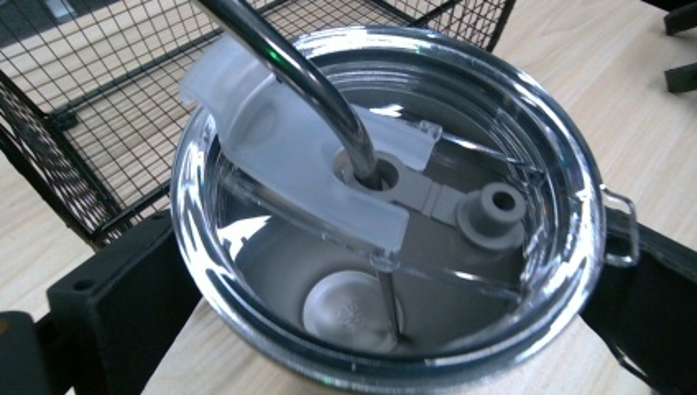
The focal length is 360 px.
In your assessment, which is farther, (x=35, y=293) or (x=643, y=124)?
(x=643, y=124)

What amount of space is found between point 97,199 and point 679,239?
1.333 feet

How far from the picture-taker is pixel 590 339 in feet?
0.699

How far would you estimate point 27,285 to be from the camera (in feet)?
0.712

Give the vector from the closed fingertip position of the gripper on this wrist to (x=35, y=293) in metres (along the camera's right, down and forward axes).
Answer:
(-0.199, 0.051, 0.101)

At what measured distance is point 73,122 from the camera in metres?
0.279

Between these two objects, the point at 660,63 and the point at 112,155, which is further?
the point at 660,63

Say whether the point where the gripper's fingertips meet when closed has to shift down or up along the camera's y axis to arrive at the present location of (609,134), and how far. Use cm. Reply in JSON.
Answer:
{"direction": "up", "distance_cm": 6.2}

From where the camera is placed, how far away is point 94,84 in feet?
1.009

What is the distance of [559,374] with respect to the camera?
202mm

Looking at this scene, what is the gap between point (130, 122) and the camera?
28.5 centimetres

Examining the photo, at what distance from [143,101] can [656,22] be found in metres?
0.534

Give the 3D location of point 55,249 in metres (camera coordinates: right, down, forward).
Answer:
(-0.190, 0.033, 0.229)

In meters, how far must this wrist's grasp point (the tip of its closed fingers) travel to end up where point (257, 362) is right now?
0.135

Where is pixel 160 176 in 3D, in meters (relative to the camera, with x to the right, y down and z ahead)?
(-0.137, -0.015, 0.257)

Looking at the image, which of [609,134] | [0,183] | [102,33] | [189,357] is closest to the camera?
[189,357]

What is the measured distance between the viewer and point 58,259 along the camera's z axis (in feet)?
0.741

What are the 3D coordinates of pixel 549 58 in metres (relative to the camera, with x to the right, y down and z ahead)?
(0.200, -0.139, 0.352)

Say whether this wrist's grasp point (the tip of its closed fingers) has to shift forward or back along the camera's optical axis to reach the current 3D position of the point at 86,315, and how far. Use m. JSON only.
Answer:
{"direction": "back", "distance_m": 0.058}

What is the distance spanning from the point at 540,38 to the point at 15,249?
48.0 cm

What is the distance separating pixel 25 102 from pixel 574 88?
18.06 inches

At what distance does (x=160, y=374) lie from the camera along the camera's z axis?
19.4 centimetres

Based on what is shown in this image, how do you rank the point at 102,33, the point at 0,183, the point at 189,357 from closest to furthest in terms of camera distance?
the point at 189,357
the point at 0,183
the point at 102,33

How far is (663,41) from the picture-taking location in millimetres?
374

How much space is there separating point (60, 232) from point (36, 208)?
0.030m

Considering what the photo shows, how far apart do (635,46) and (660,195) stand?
7.59 inches

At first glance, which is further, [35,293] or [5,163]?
[5,163]
